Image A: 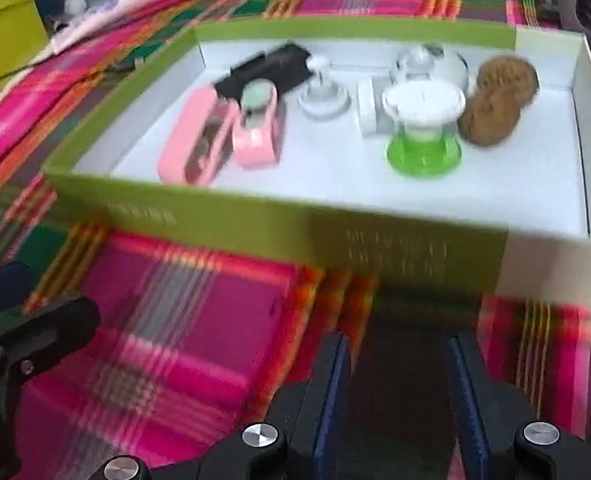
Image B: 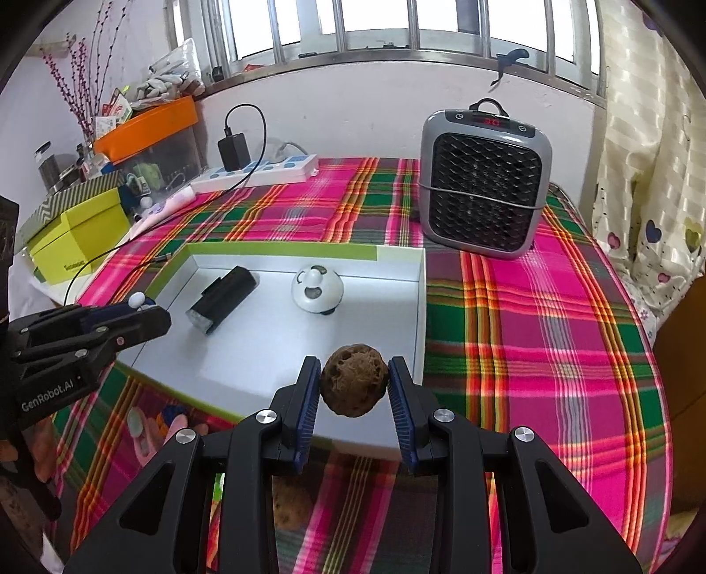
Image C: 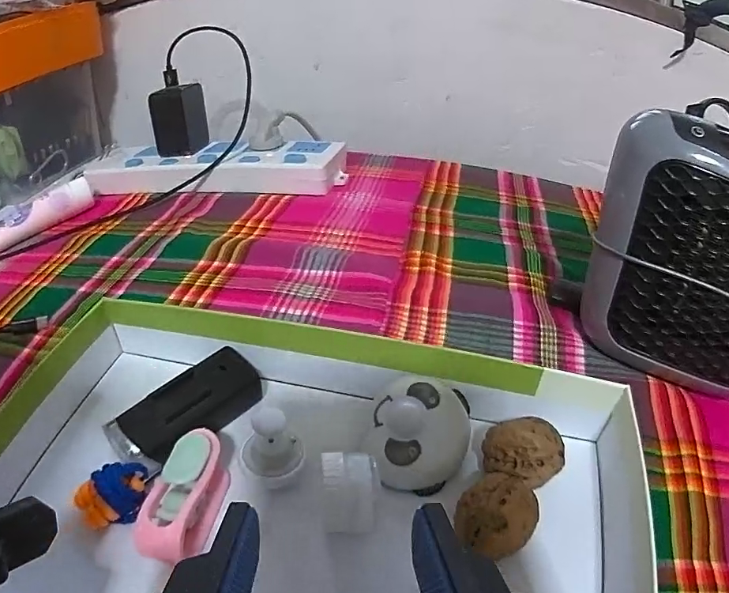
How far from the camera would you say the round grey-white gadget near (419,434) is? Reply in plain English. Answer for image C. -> 16.8 centimetres, roughly.
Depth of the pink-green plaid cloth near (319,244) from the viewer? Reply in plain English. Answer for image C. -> Maybe 32.2 centimetres.
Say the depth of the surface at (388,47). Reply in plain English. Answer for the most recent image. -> Around 47.6 centimetres.
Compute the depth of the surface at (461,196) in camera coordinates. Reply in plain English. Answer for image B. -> Depth: 20.7 centimetres.
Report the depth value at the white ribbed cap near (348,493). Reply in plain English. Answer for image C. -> The white ribbed cap near (348,493) sits about 14.1 centimetres away.
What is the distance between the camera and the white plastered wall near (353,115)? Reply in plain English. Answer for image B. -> 45.7 centimetres from the camera.
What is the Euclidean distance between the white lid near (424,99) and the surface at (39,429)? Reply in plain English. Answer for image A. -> About 20.2 centimetres.
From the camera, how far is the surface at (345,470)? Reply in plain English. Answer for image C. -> Roughly 14.5 centimetres.
